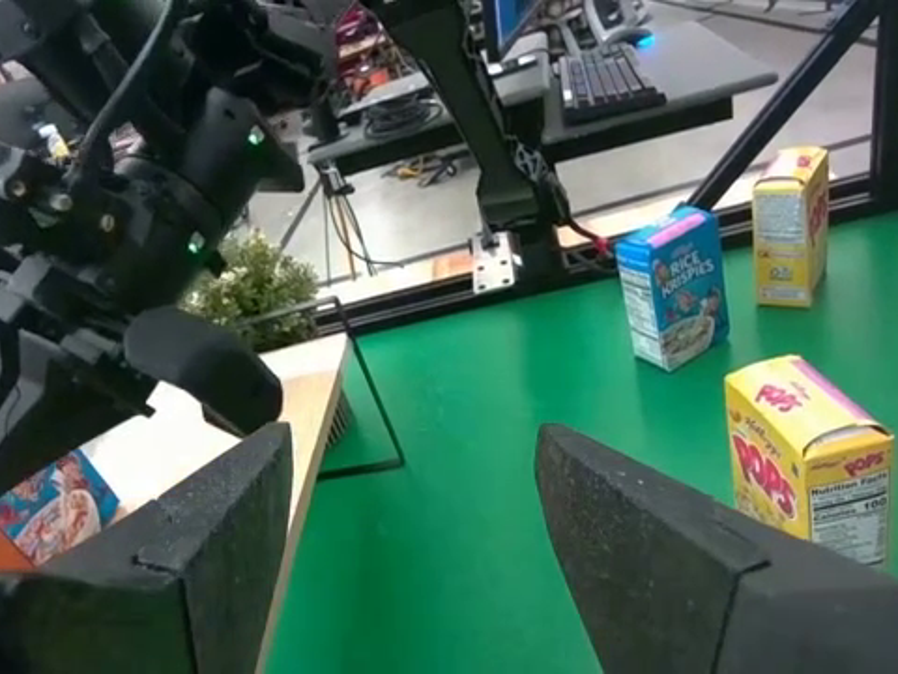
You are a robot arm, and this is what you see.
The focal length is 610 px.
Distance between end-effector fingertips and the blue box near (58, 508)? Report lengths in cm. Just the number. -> 31.4
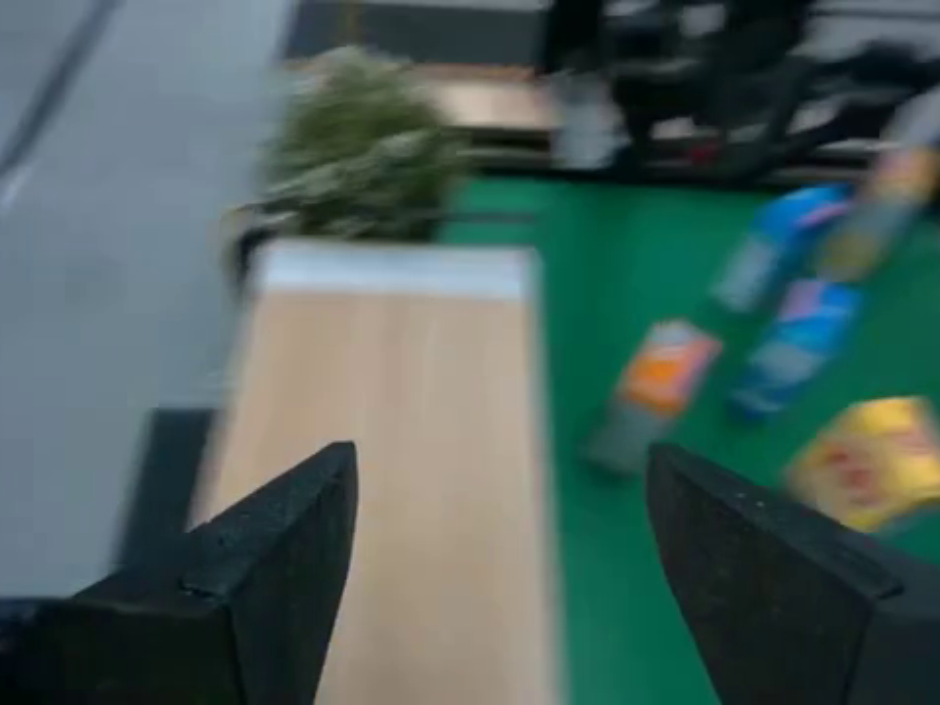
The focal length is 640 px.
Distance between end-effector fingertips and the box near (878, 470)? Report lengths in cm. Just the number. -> 44.3
